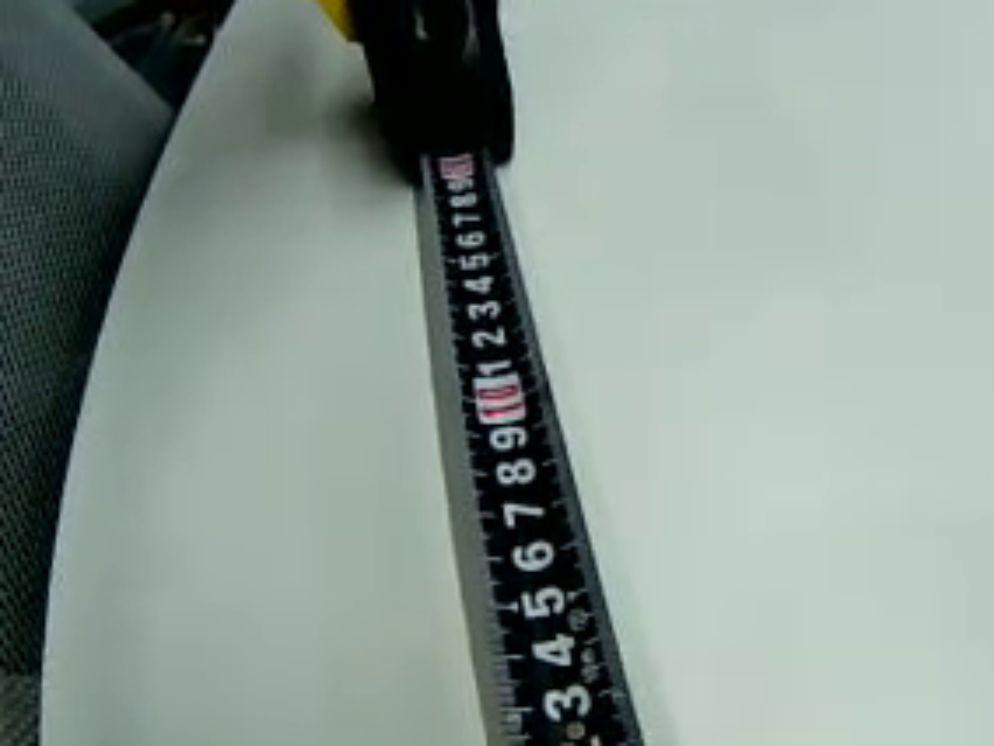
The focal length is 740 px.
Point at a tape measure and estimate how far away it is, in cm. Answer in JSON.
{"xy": [565, 712], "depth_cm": 12.3}
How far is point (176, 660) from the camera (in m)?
0.144
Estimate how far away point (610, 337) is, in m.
0.189
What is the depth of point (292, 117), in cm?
27.4
